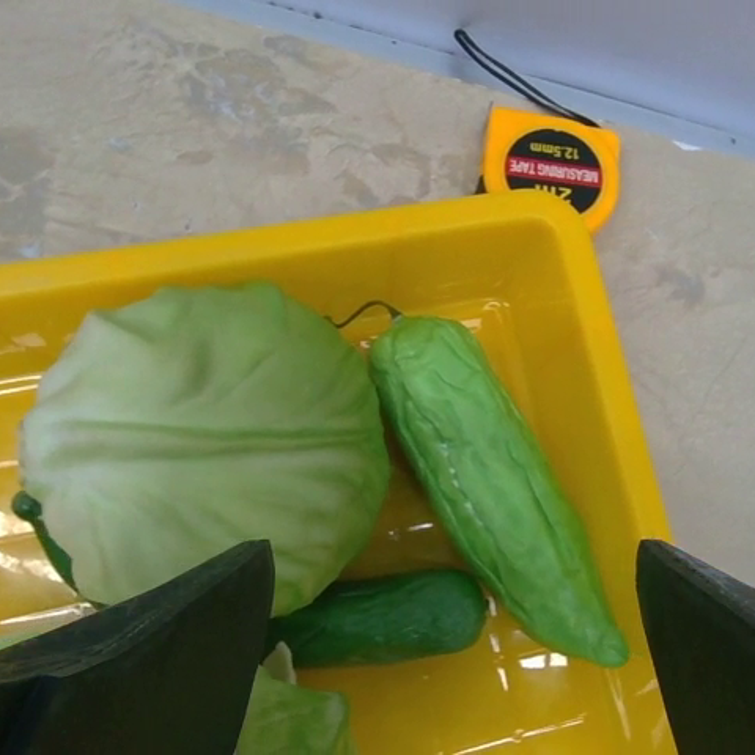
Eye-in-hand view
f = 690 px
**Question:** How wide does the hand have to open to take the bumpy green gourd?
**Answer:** ~4 cm

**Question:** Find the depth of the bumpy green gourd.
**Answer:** ~22 cm

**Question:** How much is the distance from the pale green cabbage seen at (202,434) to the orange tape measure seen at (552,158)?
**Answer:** ~18 cm

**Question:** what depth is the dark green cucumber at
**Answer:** ~22 cm

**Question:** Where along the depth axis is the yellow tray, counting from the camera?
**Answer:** ~21 cm

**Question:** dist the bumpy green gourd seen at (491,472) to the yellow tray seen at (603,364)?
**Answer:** ~5 cm

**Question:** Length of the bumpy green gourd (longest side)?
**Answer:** ~13 cm

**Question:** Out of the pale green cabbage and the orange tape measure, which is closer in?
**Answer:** the pale green cabbage

